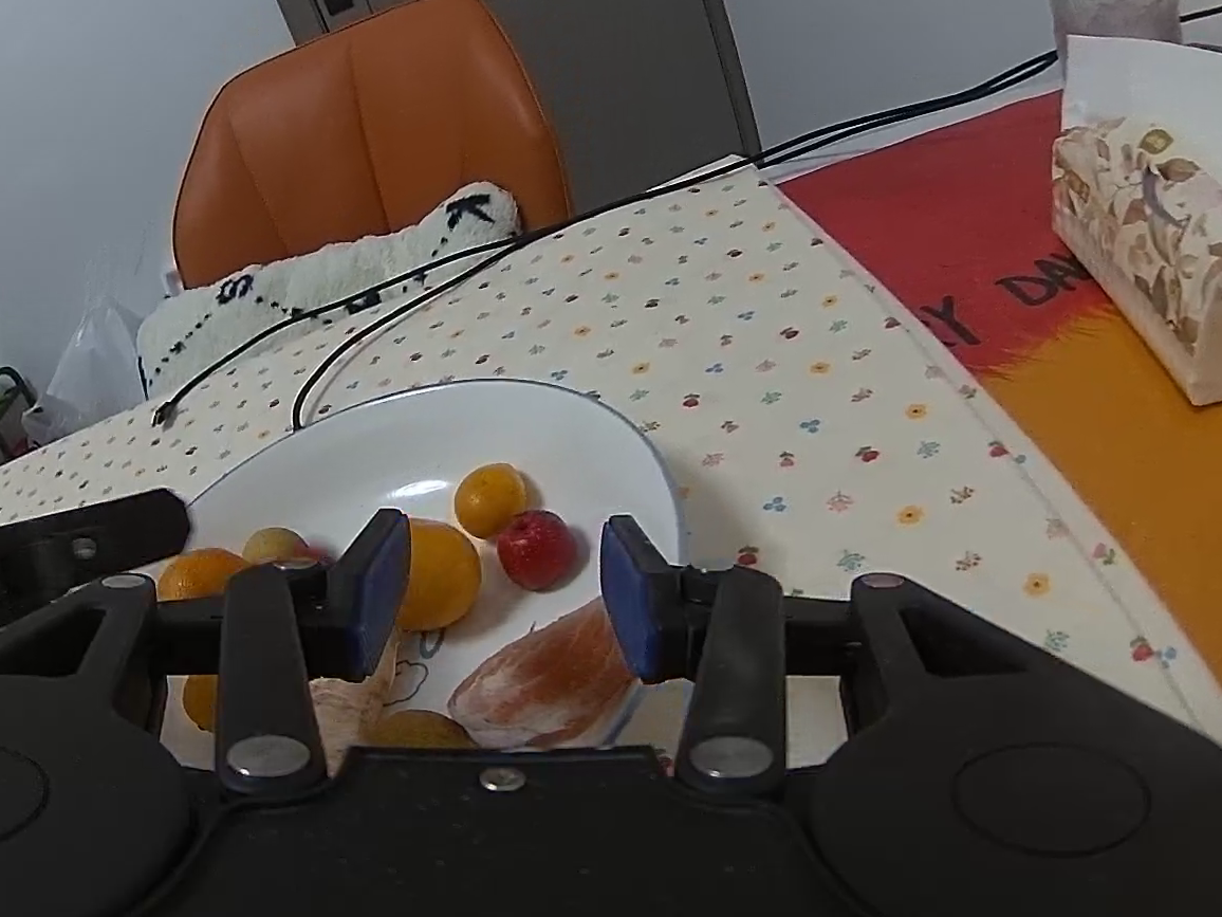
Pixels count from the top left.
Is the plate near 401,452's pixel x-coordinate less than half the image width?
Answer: yes
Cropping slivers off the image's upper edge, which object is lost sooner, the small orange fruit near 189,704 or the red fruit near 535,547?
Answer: the red fruit
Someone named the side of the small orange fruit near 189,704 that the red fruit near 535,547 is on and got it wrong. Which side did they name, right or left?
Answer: left
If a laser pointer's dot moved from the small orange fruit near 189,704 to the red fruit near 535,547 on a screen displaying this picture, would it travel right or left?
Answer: right
